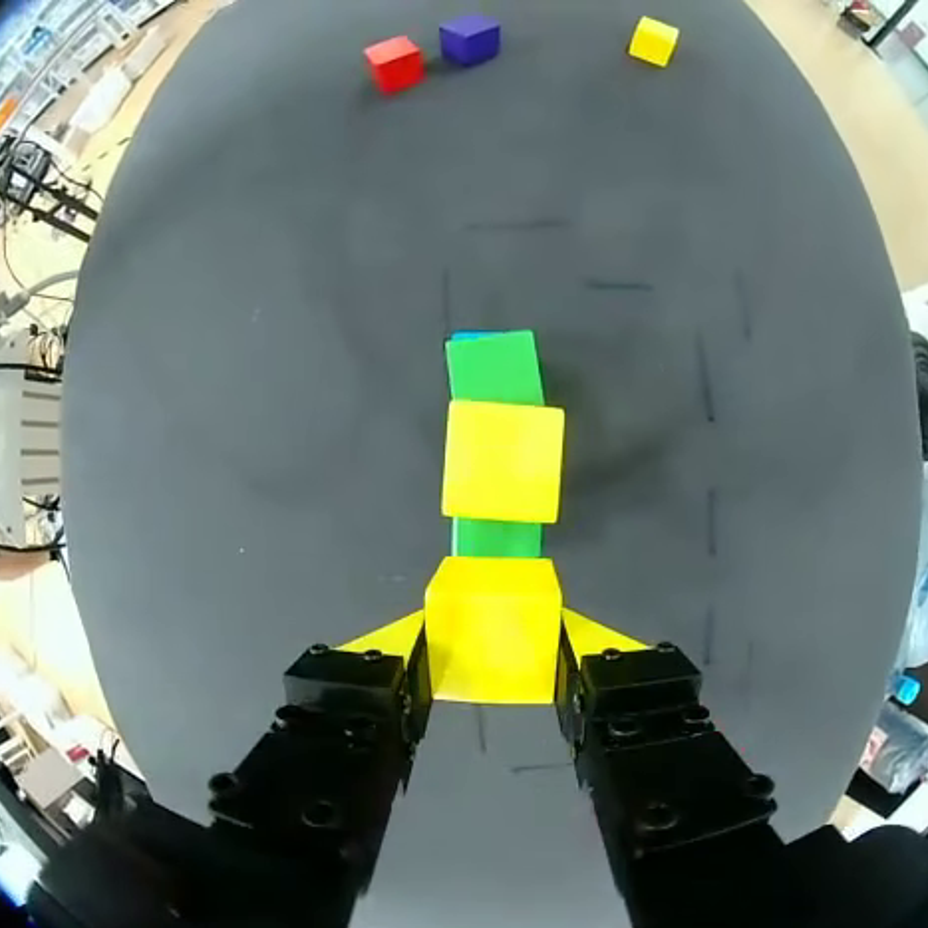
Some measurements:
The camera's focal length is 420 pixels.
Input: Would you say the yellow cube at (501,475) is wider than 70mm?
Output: No.
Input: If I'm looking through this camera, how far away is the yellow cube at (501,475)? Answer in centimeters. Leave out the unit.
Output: 10.8
